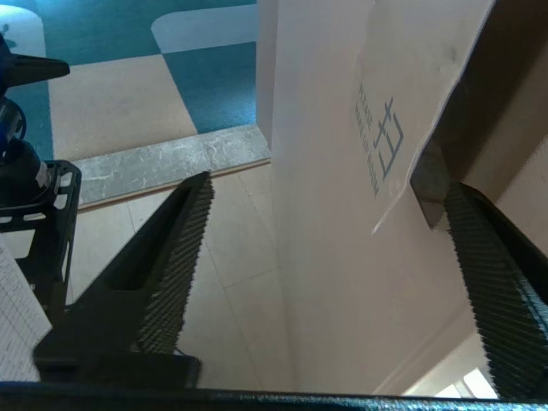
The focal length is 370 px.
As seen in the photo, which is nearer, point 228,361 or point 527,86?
point 527,86

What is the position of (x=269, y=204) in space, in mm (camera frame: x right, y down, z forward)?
(-17, -4, 1348)

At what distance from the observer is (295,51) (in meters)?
0.724

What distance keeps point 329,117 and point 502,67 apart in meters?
0.370

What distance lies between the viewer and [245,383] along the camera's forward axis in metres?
0.945

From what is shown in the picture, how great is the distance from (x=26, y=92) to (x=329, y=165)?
1840 mm

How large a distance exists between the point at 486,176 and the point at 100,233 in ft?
4.151

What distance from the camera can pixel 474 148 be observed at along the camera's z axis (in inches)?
6.71

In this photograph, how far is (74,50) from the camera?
210.1 centimetres

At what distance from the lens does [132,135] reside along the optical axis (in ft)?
5.209

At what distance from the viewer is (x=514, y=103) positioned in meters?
0.144

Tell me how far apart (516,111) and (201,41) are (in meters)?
2.343

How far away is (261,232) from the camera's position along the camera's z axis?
49.69 inches

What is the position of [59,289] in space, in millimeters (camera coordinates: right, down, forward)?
(-293, 115, 521)

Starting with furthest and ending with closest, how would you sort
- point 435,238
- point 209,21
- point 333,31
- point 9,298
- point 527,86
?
point 209,21 → point 333,31 → point 9,298 → point 435,238 → point 527,86

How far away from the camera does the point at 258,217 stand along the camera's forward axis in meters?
1.310

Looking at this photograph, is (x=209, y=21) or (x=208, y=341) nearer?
(x=208, y=341)
